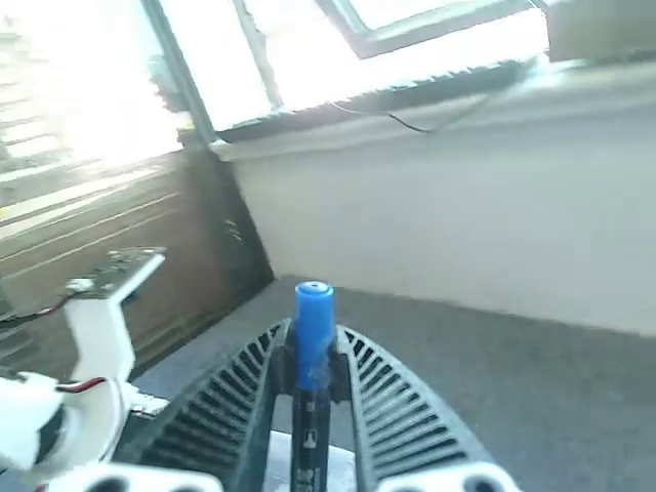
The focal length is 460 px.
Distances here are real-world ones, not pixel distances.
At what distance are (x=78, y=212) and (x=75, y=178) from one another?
49 mm

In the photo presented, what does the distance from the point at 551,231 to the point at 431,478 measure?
47.6 cm

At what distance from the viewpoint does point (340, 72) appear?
1.025 metres

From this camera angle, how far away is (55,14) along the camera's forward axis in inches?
25.22

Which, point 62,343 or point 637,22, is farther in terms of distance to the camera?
point 62,343

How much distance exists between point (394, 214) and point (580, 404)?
31.2cm

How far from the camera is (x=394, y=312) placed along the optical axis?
65.9cm

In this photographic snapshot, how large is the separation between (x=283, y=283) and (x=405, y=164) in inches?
15.02

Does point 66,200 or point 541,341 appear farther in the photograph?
point 66,200

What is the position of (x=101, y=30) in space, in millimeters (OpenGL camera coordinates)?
(-354, 321, -687)

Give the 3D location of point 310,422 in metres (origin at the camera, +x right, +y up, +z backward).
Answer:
(-0.008, -0.048, -0.125)

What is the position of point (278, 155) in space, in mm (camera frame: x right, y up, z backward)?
(-97, 142, -718)

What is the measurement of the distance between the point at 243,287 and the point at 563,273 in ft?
1.837

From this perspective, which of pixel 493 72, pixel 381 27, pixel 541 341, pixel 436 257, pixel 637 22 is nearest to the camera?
pixel 637 22

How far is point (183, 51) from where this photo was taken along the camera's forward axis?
0.761 meters

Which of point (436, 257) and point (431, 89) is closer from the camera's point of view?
point (431, 89)

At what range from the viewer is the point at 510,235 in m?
0.533

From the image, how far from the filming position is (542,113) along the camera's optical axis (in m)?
0.434

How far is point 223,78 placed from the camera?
2.680ft

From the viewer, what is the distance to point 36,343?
2.114ft

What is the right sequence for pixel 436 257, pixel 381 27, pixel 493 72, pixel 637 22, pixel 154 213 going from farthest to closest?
1. pixel 381 27
2. pixel 154 213
3. pixel 436 257
4. pixel 493 72
5. pixel 637 22

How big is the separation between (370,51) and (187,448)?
100.7 cm

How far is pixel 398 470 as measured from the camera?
0.265 ft
